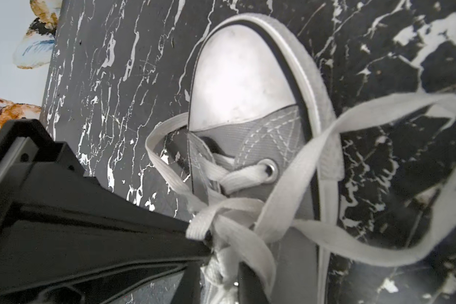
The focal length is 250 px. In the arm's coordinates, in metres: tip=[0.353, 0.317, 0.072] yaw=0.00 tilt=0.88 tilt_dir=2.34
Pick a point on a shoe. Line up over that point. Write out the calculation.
Shoe: at (263, 126)
Where the gripper would land: (238, 273)
Offset right in the image ≈ 0.006 m
Offset up in the image ≈ 0.056 m
Image right, in the arm's axes = (cos(yaw), sin(yaw)) = (cos(0.00), sin(0.00)) = (1.000, 0.000)
Image up, in the arm's axes = (-sin(yaw), cos(yaw)) = (0.000, 1.000)
Move = offset right × image right + offset up × image up = 0.006 × (1.000, 0.000) + 0.056 × (0.000, 1.000) = (0.006, 0.056) m
Goal = tip + move = (0.353, 0.317) + (0.006, 0.056) = (0.359, 0.373) m
Distance to move = √(0.006² + 0.056²) = 0.056 m
Lined up already (within 0.02 m)? 0.056 ≥ 0.02, so no
